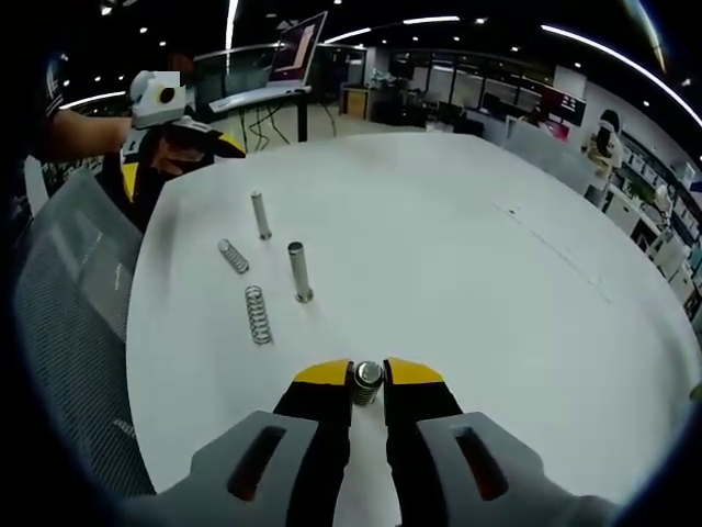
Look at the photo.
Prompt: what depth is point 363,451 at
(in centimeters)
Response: 11.1 cm.

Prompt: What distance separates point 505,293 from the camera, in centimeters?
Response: 21.6 cm.

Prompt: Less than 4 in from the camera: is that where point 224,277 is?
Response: No.

